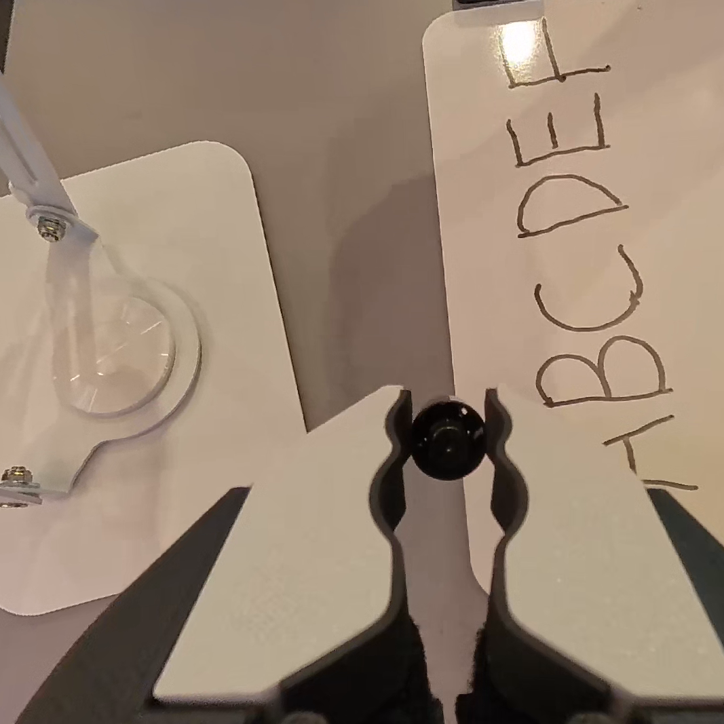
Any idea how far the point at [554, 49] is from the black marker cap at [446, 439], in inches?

11.0in.

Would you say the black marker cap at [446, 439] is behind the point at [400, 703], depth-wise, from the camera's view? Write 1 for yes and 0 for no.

0

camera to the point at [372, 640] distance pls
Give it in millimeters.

65mm.

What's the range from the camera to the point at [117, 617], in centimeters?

7.3cm.

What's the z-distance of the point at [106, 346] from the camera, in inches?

11.8in.

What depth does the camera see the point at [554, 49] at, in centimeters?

31.1cm.

